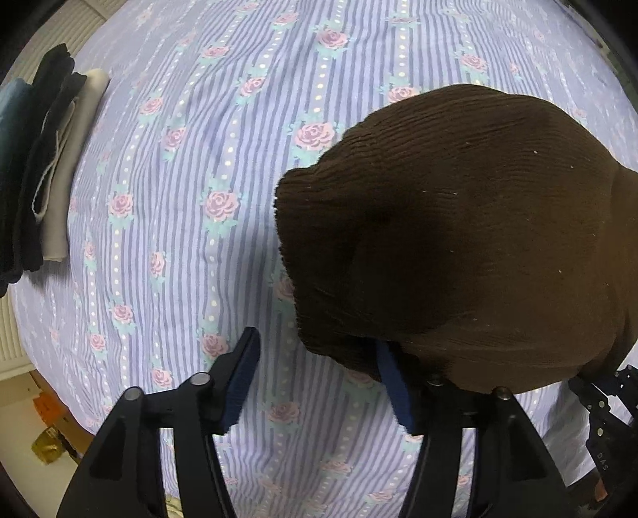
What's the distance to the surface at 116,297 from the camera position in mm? 156 mm
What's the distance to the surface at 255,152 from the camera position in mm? 131 mm
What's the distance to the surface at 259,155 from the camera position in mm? 131 mm
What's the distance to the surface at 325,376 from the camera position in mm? 138 mm
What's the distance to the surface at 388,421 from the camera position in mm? 135 mm
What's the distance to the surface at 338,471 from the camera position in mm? 143 mm
